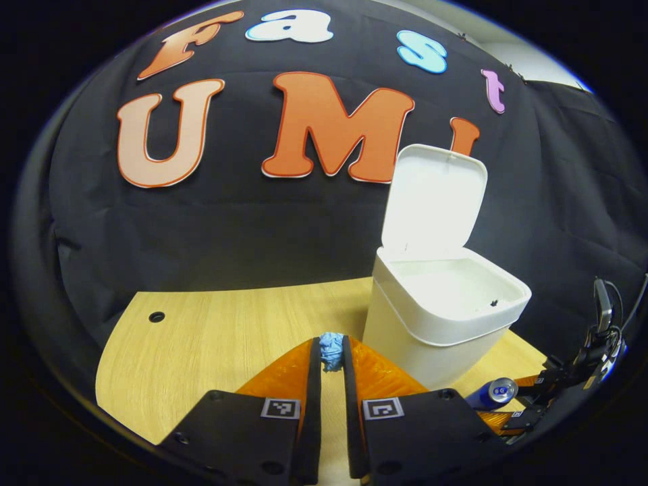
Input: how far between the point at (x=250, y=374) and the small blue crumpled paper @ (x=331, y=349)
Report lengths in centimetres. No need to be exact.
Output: 38 cm.
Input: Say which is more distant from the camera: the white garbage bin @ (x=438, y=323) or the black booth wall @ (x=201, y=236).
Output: The black booth wall.
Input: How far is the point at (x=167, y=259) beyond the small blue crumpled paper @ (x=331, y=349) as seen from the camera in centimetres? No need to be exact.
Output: 38 cm.
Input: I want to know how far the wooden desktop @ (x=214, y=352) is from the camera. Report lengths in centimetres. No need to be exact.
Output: 40 cm.
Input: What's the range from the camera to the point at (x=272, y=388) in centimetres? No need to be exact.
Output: 7 cm.
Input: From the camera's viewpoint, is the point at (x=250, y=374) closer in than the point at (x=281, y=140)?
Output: Yes.
